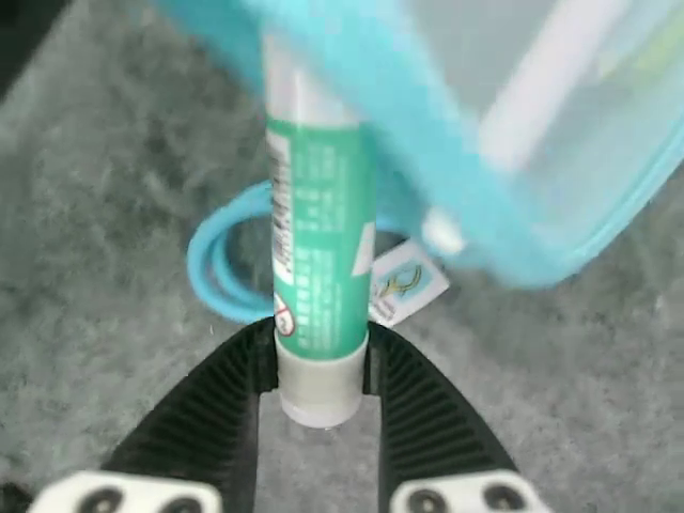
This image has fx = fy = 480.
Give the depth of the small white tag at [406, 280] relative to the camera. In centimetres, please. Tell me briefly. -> Roughly 16.8cm.
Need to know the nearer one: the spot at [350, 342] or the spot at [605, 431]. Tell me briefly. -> The spot at [350, 342] is nearer.
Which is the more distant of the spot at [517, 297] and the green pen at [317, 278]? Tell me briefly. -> The spot at [517, 297] is further.
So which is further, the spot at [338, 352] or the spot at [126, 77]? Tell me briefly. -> I'd go with the spot at [126, 77].
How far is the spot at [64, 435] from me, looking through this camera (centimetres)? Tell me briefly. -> It's roughly 19.3cm from the lens.
